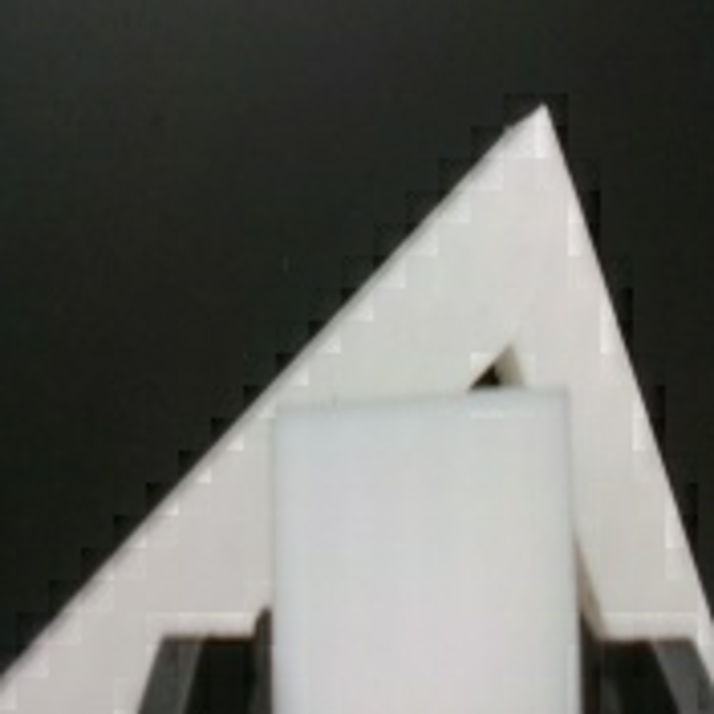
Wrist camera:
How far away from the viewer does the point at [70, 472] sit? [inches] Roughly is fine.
approximately 6 inches
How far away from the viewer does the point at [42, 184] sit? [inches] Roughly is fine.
approximately 6 inches
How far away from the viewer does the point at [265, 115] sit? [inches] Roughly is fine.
approximately 6 inches
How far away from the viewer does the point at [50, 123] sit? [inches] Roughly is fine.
approximately 6 inches
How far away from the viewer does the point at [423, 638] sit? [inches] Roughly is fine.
approximately 3 inches
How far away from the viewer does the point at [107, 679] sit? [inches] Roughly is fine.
approximately 5 inches
